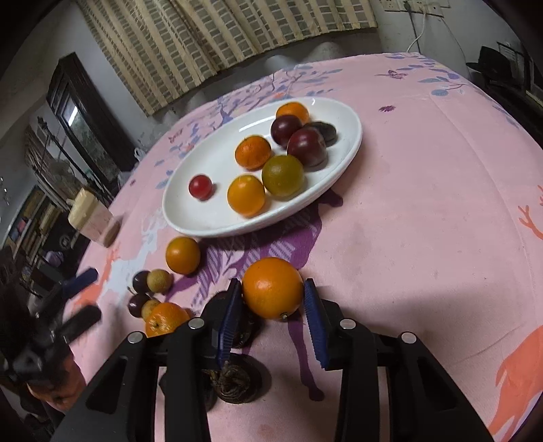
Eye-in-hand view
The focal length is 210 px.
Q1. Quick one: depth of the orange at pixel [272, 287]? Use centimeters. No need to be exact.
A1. 11

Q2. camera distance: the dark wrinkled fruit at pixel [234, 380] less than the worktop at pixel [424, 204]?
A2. Yes

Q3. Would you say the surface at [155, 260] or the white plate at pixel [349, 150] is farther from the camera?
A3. surface at [155, 260]

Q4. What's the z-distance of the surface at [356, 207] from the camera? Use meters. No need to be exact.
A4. 0.16

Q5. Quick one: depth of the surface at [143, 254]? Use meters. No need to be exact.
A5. 0.26

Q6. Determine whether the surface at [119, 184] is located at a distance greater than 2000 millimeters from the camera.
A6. No

